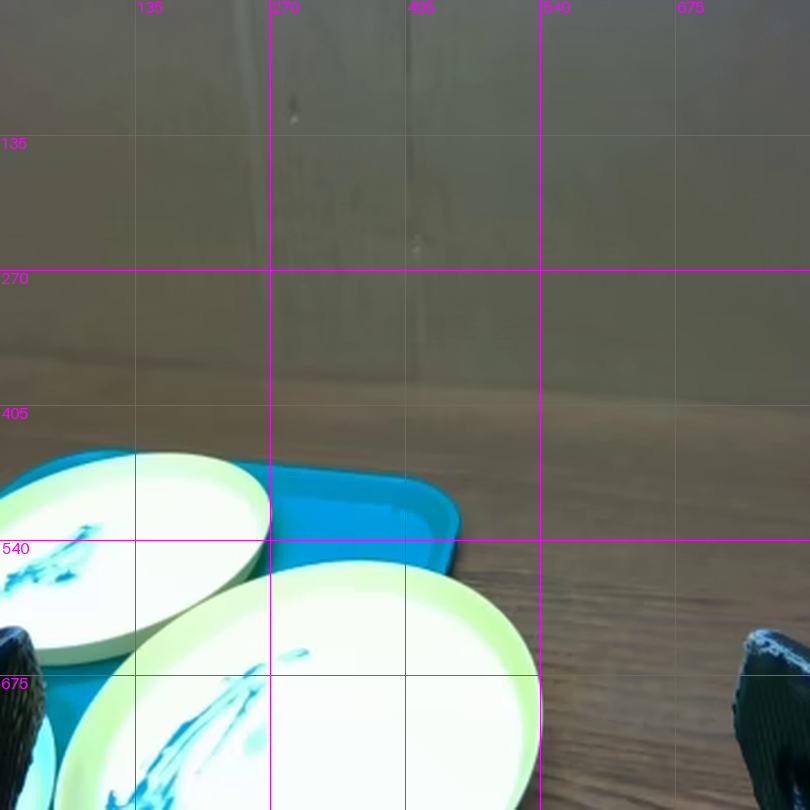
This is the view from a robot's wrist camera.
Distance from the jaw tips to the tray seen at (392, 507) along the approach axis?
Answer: 32.1 cm
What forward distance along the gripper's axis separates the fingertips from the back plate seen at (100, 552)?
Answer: 27.9 cm
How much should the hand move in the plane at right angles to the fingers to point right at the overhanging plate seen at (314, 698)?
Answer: left 3.2 cm, down 17.7 cm
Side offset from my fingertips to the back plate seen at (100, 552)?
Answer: left 16.9 cm
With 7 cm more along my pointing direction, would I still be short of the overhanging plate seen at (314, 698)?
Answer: yep
